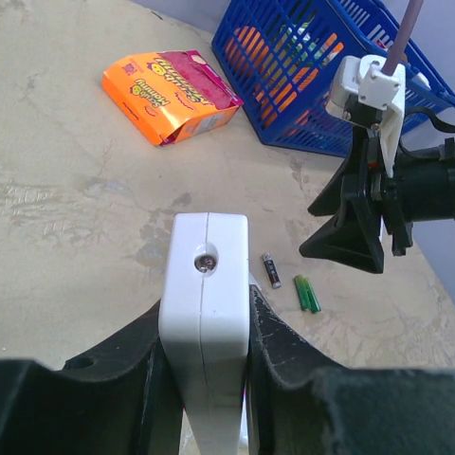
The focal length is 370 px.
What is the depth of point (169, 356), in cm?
8.6
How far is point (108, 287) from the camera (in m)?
0.301
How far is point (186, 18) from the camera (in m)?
0.635
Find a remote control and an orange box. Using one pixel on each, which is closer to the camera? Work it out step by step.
Remote control: pixel (204, 275), depth ~ 8.2 cm
Orange box: pixel (170, 93), depth ~ 42.3 cm
Compare the depths: 8.2 < 42.3
Answer: remote control
